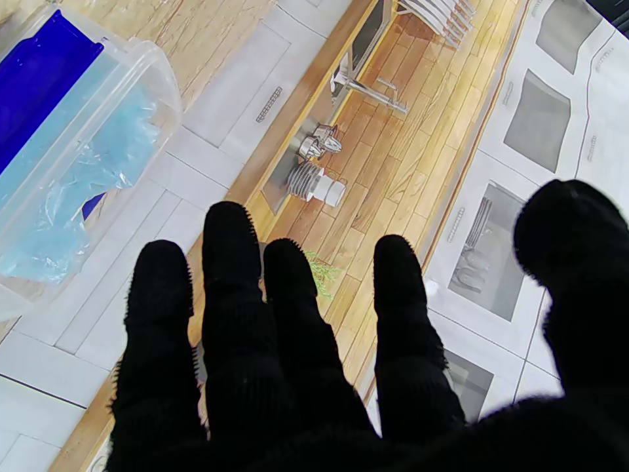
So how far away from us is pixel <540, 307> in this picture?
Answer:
58.7 centimetres
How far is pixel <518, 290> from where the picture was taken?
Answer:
58.7 centimetres
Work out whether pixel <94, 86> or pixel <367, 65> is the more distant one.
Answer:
pixel <367, 65>
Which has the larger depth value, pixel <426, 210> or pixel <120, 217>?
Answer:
pixel <426, 210>
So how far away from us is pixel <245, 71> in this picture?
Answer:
60.9 centimetres
